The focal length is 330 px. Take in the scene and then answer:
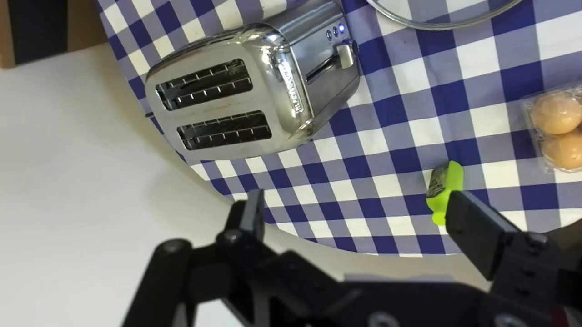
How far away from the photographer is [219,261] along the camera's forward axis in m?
0.111

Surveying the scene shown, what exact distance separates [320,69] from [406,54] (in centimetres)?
14.1

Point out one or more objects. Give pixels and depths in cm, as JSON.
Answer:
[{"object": "bottle", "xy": [447, 181], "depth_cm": 45.9}]

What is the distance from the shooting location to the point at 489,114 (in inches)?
17.71

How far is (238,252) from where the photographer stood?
4.22 inches

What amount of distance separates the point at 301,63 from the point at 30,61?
997 millimetres

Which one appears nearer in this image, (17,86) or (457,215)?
(457,215)

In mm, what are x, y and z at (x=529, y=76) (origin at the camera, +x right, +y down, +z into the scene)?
(293, -107, 409)

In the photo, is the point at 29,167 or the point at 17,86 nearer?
the point at 29,167

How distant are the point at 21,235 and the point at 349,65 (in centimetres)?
66.5

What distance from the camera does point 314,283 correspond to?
87 mm

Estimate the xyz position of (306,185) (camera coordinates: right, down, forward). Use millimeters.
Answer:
(31, 43, 654)

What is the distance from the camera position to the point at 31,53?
0.956 metres

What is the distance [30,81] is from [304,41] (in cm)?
91.9

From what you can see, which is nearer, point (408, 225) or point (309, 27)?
point (309, 27)

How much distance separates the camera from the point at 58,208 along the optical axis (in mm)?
689

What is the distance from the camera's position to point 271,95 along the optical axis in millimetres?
355

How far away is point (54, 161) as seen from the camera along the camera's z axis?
0.764 meters
